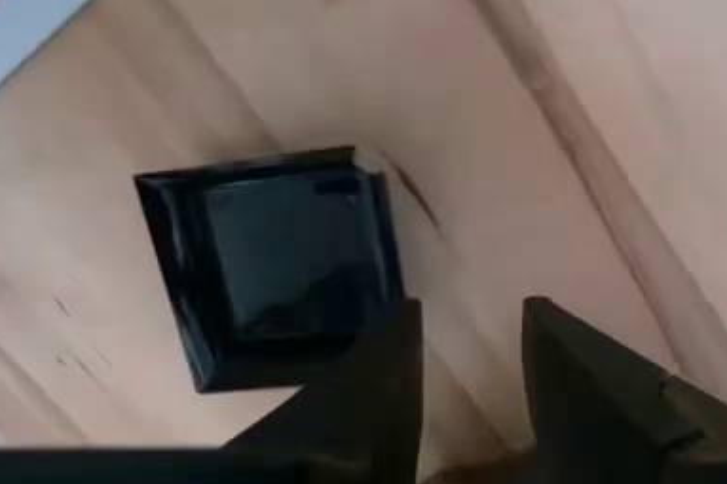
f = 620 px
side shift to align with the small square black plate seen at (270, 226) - Left by 4.9cm
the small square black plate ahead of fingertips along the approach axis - 5.4cm
